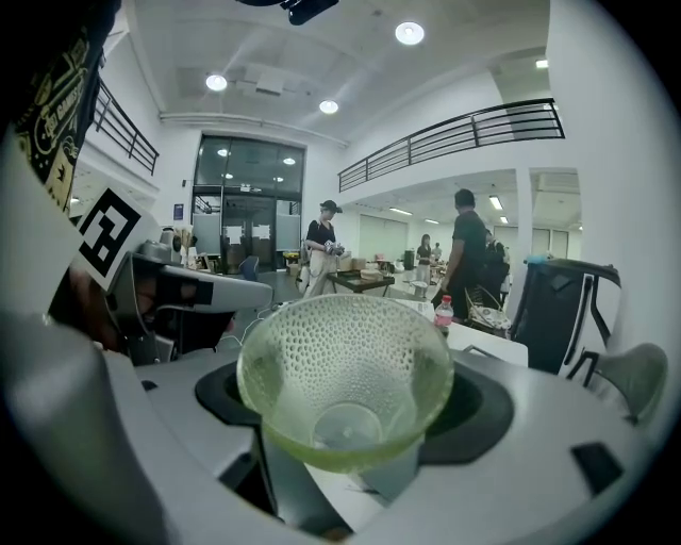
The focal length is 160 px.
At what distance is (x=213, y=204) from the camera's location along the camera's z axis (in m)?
4.008

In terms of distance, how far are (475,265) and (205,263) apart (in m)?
5.046

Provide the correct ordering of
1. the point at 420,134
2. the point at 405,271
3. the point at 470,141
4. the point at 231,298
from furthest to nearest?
the point at 405,271 > the point at 420,134 > the point at 470,141 > the point at 231,298

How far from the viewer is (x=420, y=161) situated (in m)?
2.808

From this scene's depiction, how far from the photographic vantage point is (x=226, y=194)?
414.2 centimetres

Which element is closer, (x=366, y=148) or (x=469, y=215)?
(x=469, y=215)

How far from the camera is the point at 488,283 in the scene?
1.395m

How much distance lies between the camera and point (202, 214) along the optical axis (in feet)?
12.714

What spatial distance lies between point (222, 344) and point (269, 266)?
167.54 inches

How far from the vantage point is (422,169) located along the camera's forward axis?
2796mm

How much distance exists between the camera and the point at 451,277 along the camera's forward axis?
50.10 inches

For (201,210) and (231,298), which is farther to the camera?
(201,210)

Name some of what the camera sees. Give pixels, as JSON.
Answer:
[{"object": "cup", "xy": [344, 378]}]

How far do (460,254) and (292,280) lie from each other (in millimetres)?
4108

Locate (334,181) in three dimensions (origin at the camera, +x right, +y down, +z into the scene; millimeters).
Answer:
(-401, -3410, 5728)

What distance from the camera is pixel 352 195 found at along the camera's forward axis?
5.045 metres

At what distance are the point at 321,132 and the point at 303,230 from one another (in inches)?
143.68

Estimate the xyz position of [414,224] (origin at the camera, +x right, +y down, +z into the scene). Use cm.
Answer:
(315.5, -210.2, 686.3)
